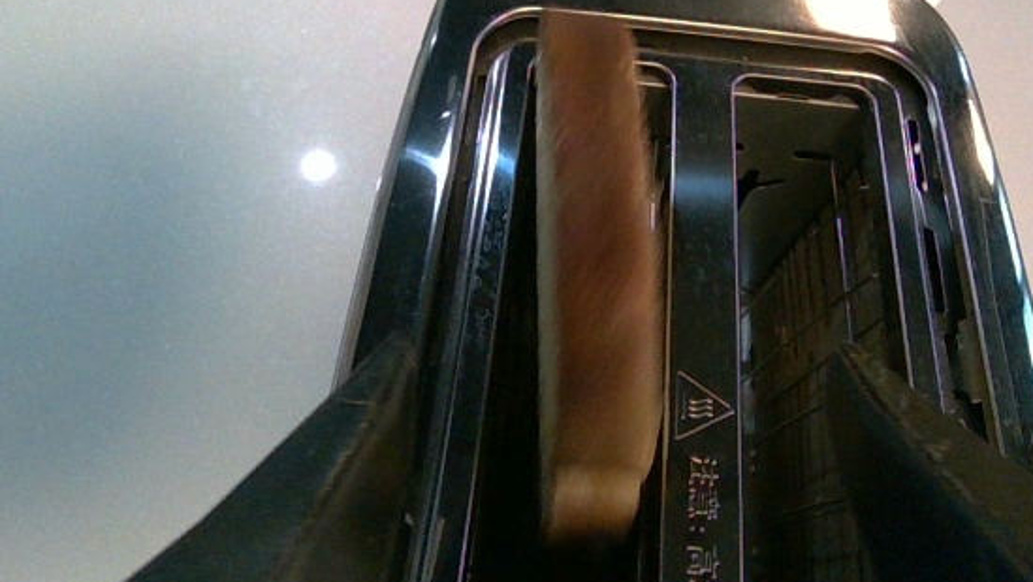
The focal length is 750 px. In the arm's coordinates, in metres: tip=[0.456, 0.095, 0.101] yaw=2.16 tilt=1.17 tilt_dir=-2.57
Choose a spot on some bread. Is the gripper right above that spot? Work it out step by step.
Bread: at (591, 283)
Spot straight below the gripper: (606, 397)
Gap right in the image ~ -0.003 m
Gap up in the image ~ 0.017 m
Image right, in the arm's axes = (cos(yaw), sin(yaw)) = (cos(2.16), sin(2.16)) = (-0.556, 0.831)
Image up, in the arm's axes = (-sin(yaw), cos(yaw)) = (-0.831, -0.556)
Move = gap right * image right + gap up * image up = -0.003 * (-0.556, 0.831) + 0.017 * (-0.831, -0.556) = (-0.012, -0.012) m
New position = tip + move = (0.456, 0.095) + (-0.012, -0.012) = (0.444, 0.083) m
Distance to move = sqrt((-0.012)**2 + (-0.012)**2) = 0.017 m
Lined up (within 0.02 m)? 0.017 < 0.02, so yes
